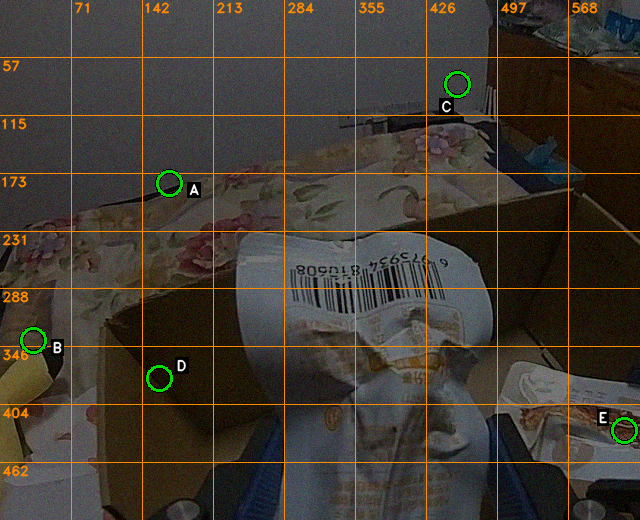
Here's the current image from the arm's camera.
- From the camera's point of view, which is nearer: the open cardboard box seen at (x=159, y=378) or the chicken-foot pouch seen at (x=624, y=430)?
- The chicken-foot pouch, it seems.
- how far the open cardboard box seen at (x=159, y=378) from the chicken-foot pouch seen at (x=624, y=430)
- Looks like 24.9 cm.
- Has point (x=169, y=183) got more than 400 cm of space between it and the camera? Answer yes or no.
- no
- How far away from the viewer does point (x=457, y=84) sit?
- Roughly 199.5 cm.
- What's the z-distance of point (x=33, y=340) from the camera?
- 75.0 cm from the camera.
